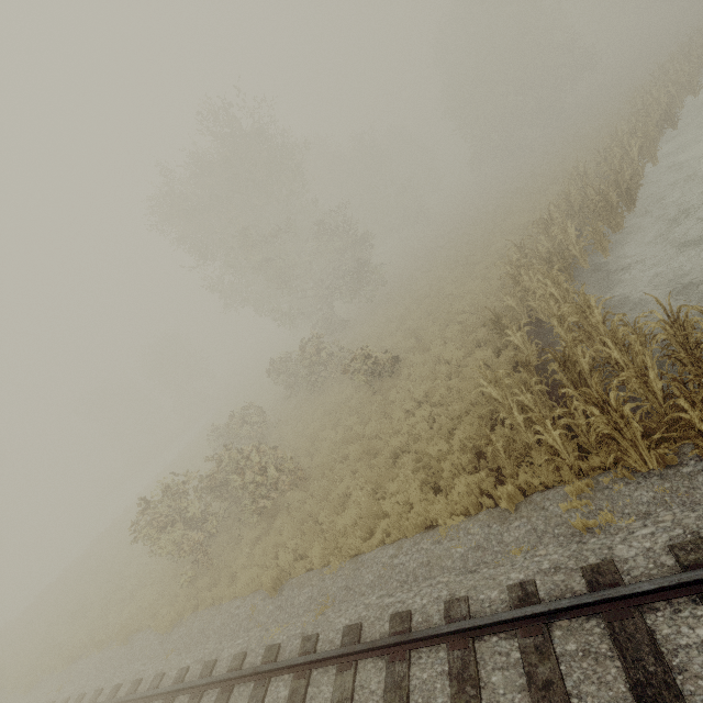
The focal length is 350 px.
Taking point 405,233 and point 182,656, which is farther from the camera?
point 405,233

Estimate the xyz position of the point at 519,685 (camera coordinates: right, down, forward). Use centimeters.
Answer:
(199, 397, 417)

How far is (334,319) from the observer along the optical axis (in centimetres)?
2728

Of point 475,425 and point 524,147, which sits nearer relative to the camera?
point 475,425

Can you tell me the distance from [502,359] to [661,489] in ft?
18.6

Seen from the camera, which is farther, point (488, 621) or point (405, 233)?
point (405, 233)

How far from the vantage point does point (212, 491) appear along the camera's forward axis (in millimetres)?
13164

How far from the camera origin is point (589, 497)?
5.52 metres

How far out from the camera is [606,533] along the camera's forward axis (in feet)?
16.0

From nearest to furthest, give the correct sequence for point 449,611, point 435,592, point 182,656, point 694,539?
point 694,539
point 449,611
point 435,592
point 182,656

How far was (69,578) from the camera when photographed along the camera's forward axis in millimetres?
22750

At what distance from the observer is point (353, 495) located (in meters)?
9.98

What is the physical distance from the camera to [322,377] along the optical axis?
1961 cm

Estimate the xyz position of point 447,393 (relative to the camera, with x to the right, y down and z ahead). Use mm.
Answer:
(3029, 1333, 11078)

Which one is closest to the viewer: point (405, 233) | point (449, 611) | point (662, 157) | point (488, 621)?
point (488, 621)

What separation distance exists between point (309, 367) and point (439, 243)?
61.2ft

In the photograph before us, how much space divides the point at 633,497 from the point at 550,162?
28.5 metres

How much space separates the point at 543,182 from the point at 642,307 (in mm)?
17108

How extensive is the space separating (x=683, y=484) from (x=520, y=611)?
2833mm
